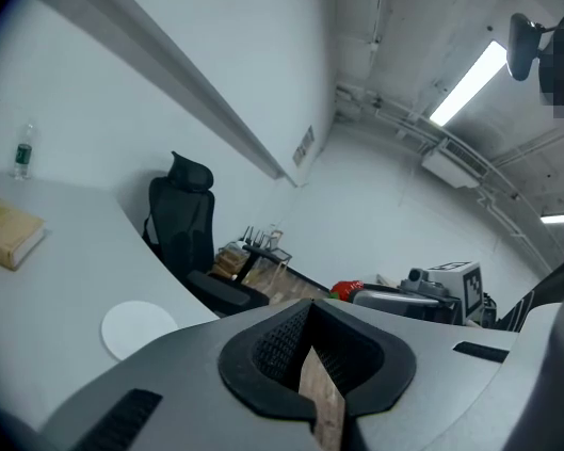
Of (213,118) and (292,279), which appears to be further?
(292,279)

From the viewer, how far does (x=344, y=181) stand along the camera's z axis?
2555mm

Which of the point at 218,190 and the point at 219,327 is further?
the point at 218,190

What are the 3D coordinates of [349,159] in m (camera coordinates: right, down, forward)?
(1.150, -1.168, 2.534)

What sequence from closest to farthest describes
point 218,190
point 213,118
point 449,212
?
point 213,118 < point 218,190 < point 449,212

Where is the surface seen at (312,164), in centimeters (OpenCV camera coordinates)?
(53.0, -108.3, 271.4)

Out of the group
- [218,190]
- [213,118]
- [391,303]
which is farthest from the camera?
[218,190]

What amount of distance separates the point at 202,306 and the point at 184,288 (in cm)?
8.0

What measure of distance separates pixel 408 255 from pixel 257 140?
284.5 cm

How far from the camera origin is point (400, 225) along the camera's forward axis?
2.284 metres

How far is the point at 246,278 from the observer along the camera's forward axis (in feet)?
6.912

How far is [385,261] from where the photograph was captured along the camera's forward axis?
2.356 meters

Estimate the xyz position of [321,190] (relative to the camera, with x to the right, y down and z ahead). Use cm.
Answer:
(66.7, -60.7, 266.5)

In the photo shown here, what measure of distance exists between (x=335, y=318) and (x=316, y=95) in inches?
87.54

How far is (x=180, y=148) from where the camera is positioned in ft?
2.941

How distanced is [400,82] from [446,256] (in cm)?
294.0

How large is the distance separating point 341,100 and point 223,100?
2.204m

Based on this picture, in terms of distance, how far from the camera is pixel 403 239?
7.433 ft

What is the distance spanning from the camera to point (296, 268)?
9.095ft

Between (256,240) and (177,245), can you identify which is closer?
(177,245)

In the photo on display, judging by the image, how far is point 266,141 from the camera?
1.356 metres

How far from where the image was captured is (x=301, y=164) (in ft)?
7.610

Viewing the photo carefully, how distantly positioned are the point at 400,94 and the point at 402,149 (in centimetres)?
109.7
